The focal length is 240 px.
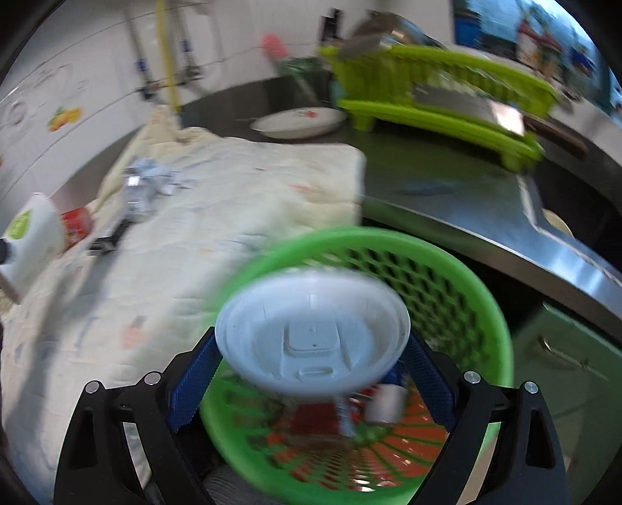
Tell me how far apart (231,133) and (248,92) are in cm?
16.1

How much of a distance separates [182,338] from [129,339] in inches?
2.00

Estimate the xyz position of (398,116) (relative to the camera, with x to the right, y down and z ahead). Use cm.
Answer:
(15.2, -25.4, 33.5)

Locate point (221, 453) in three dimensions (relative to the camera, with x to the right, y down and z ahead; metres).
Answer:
(-0.065, 0.138, 0.124)

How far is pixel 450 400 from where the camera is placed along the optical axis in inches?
2.39

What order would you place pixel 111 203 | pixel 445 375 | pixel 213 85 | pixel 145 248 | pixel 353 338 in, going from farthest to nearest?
pixel 213 85, pixel 111 203, pixel 145 248, pixel 353 338, pixel 445 375

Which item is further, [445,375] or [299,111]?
[299,111]

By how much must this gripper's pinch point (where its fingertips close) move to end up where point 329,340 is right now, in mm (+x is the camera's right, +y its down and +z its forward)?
(8, 1, -16)

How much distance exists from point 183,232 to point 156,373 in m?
0.197

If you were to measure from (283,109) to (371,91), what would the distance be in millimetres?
348

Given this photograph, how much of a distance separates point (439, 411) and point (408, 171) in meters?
0.290

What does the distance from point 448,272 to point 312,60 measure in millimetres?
624

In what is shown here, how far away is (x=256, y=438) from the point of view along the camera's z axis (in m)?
0.159

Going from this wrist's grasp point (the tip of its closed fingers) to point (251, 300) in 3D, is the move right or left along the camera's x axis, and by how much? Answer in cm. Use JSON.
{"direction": "left", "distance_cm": 3.2}

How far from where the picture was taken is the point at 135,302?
0.582ft

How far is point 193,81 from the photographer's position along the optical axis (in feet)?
1.601

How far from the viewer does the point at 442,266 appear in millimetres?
216

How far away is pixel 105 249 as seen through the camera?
23.7 cm

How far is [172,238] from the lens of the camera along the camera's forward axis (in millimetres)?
230

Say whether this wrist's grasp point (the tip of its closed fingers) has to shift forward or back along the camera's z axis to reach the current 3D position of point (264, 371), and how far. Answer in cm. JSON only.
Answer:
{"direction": "back", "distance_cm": 2.9}

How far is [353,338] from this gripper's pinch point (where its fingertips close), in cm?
2.6

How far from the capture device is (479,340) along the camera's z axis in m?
0.175

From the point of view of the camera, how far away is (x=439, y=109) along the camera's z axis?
0.275m

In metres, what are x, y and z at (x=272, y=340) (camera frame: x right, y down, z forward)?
(-0.019, 0.038, 0.114)

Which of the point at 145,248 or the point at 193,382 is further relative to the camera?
the point at 145,248

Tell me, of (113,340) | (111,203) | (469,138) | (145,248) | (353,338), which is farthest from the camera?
(111,203)

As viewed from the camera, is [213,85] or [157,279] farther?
[213,85]
